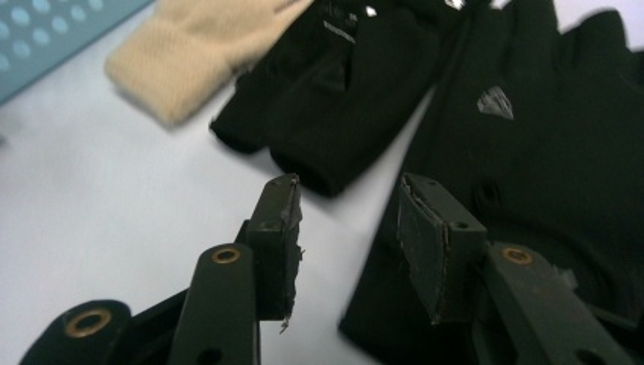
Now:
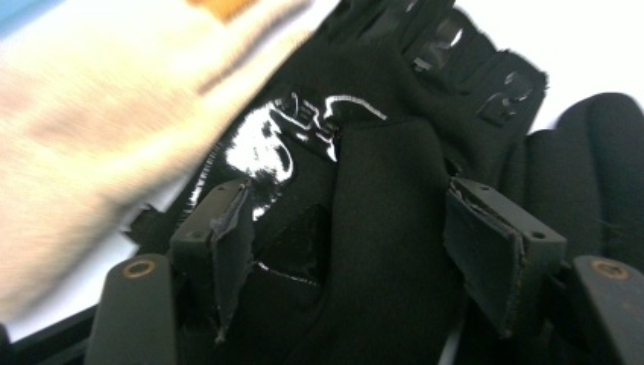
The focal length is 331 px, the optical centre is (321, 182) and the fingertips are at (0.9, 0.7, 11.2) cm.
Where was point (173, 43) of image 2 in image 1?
out of view
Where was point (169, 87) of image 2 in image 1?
[258, 6]
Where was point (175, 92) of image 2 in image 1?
[261, 9]
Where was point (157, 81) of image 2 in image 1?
[251, 3]
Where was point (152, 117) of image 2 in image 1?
[249, 23]
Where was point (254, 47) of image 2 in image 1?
out of view
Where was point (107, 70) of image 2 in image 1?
out of view
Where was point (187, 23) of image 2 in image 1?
out of view
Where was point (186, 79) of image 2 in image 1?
[267, 3]
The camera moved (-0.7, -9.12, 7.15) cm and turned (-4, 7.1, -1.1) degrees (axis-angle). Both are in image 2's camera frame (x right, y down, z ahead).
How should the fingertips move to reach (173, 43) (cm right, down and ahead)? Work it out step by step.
In image 1: out of view, so can't triangulate
Depth ≈ 12.9 cm
Right of the camera = (x - centre x) * depth / focal length = (173 - 321) * 12.9 / 331 = -5.8 cm
Down from the camera = (y - centre y) * depth / focal length = (43 - 182) * 12.9 / 331 = -5.4 cm
Offset = (right, down, depth) - fingertips = (-5.8, -5.4, 12.9) - (0.9, 0.7, 11.2) = (-6.7, -6.1, 1.7) cm
Between the fingers? no
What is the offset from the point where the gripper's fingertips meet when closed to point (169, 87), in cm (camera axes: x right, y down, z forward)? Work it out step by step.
In image 1: (258, 6)
Lens distortion: small
Corrected for the turn = (258, 6) rotated by (4, -7.1, 1.1) degrees = (215, -33)
Disparity in y = -33 - 87 = -120 px
Pixels from centre = -33 - 182 = -215 px
Depth = (focal length * move down - pixels from centre * move ahead) / disparity = (331 * (-9.12) - (-215) * 7.15) / (-120) = (-3018.72 - (-1537.25)) / (-120) = -1481.47 / (-120) = 12.3 cm
Right of the camera = (x - centre x) * depth / focal length = (169 - 321) * 12.3 / 331 = -5.6 cm
Down from the camera = (y - centre y) * depth / focal length = (87 - 182) * 12.3 / 331 = -3.5 cm
Offset = (right, down, depth) - fingertips = (-5.6, -3.5, 12.3) - (0.9, 0.7, 11.2) = (-6.5, -4.2, 1.1) cm
Between the fingers? no
